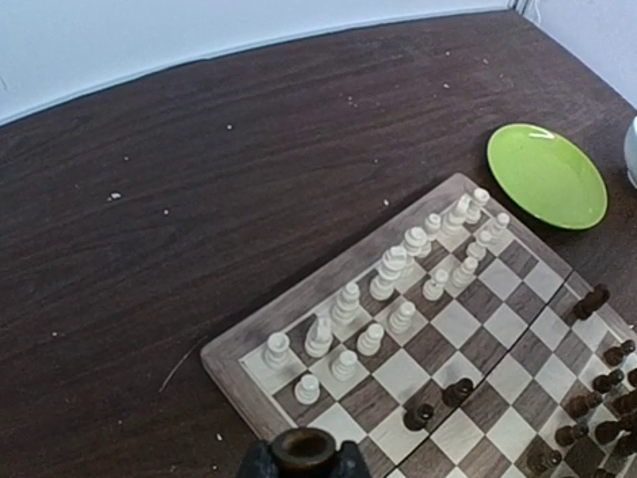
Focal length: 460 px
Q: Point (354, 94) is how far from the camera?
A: 51.2 cm
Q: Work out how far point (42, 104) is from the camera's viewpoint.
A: 47.6 cm
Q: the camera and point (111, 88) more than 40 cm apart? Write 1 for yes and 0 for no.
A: 1
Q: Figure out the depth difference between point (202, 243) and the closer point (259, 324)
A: 6.1 cm
